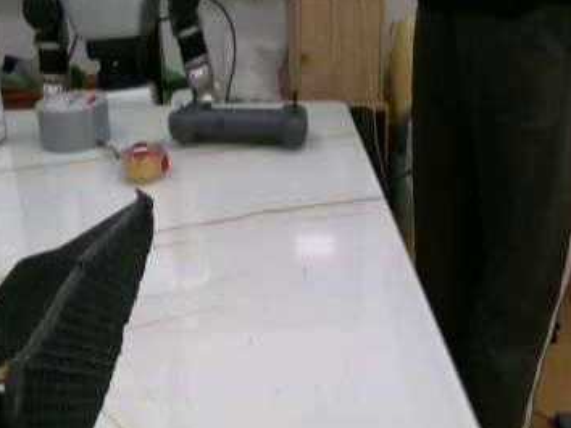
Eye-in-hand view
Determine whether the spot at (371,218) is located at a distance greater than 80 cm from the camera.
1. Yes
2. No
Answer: 2
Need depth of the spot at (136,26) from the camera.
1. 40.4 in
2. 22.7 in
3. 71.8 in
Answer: 1
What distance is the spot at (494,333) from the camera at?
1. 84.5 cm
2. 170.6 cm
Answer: 1
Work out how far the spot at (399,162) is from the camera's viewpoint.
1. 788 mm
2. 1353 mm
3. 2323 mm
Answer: 3
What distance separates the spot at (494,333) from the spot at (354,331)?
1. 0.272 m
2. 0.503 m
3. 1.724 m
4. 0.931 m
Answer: 2
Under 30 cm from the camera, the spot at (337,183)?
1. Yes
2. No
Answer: 2
